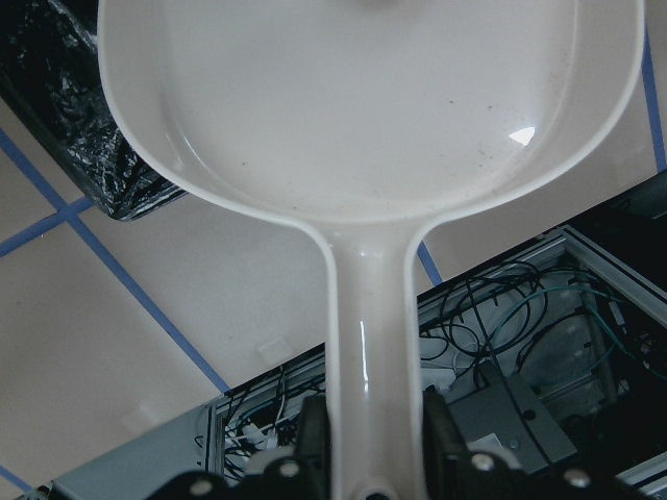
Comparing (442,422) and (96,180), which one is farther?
(96,180)

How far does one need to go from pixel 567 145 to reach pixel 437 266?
29.9 cm

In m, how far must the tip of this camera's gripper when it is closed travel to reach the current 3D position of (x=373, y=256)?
0.056

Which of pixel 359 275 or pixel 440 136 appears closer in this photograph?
pixel 359 275

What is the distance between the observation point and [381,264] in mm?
165

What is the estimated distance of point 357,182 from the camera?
0.222 m

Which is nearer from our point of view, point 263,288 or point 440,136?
point 440,136

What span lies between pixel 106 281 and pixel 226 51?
0.293 meters

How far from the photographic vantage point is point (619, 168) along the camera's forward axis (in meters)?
0.471

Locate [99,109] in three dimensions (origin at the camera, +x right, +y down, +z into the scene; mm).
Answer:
(-156, -92, 319)

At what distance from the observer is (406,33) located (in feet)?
0.745

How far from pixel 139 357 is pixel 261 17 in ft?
1.240

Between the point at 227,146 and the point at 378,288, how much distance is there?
0.105 metres

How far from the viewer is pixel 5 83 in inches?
11.95

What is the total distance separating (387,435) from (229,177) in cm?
13.0

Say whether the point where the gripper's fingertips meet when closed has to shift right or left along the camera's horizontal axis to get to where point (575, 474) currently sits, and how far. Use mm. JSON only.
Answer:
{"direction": "right", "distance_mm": 40}

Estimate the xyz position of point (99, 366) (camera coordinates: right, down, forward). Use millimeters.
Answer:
(-236, 116, 485)

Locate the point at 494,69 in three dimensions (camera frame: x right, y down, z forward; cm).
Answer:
(7.4, -8.4, 22.5)

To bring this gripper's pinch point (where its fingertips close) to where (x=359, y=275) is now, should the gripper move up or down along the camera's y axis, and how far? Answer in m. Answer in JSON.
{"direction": "up", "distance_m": 0.049}

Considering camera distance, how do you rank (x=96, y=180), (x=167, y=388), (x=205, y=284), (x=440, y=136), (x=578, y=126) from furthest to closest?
(x=167, y=388)
(x=205, y=284)
(x=96, y=180)
(x=440, y=136)
(x=578, y=126)

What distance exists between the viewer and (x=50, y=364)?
47.4 centimetres

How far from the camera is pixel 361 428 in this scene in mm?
144

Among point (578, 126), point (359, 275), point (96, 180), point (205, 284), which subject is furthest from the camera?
point (205, 284)

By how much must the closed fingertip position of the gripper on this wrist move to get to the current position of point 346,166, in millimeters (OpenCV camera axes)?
(-7, -96, 63)

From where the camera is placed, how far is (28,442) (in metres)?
0.519

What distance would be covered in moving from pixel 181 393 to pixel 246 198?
378 mm

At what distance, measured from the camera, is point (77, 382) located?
19.29 inches
